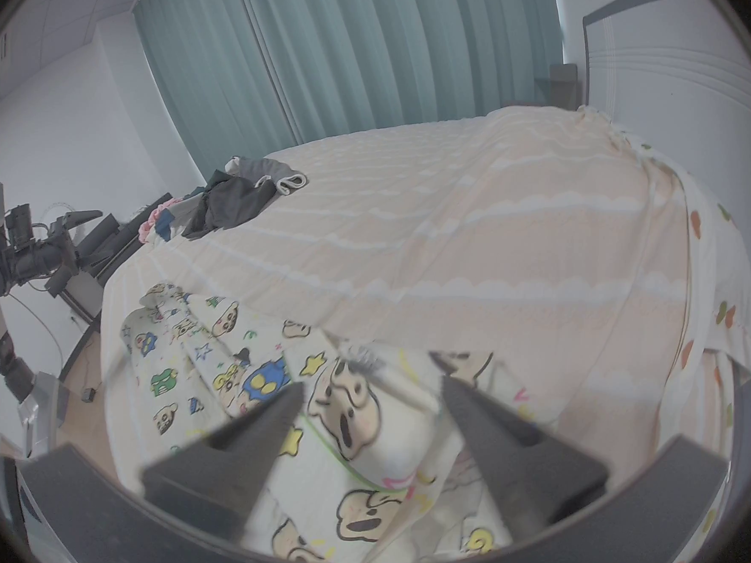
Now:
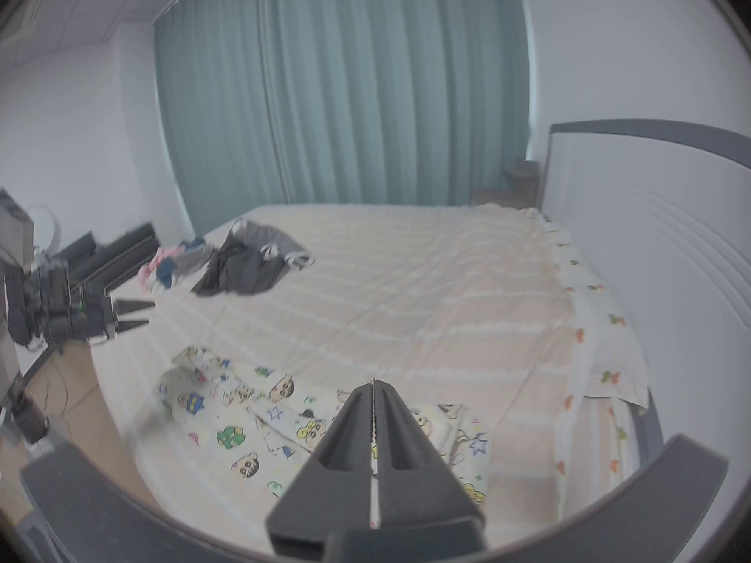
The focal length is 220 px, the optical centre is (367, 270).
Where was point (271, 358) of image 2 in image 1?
[232, 286]
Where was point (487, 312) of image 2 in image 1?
[535, 181]
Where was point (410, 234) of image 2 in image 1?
[426, 142]
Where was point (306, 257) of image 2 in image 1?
[298, 179]
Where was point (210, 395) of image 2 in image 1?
[162, 334]
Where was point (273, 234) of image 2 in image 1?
[269, 166]
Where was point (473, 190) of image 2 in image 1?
[505, 105]
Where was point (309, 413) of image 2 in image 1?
[245, 353]
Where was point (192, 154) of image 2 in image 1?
[197, 117]
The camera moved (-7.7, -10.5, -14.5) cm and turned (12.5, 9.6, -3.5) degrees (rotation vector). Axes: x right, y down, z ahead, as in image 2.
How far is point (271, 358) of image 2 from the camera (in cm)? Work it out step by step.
Same point in image 1: (232, 286)
Lens distortion: too large to triangulate
Depth ~ 41.6 cm
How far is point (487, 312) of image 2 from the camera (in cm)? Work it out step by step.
Same point in image 1: (535, 181)
Lens distortion: too large to triangulate
Depth ~ 34.5 cm
